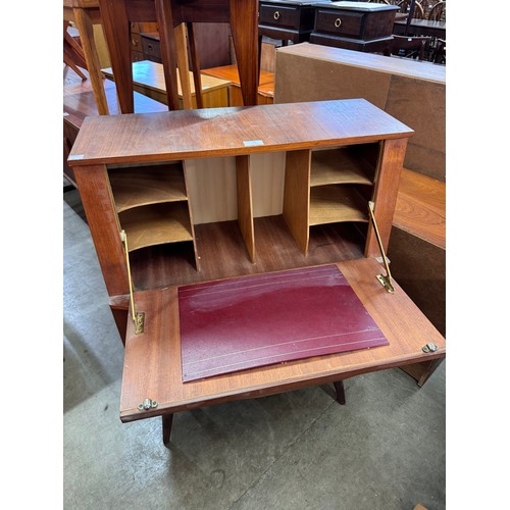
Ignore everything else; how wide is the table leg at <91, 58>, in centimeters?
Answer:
about 4.0 cm
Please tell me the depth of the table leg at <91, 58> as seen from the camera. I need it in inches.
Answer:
about 58.2 in
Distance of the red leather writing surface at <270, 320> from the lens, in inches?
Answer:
about 42.1 in
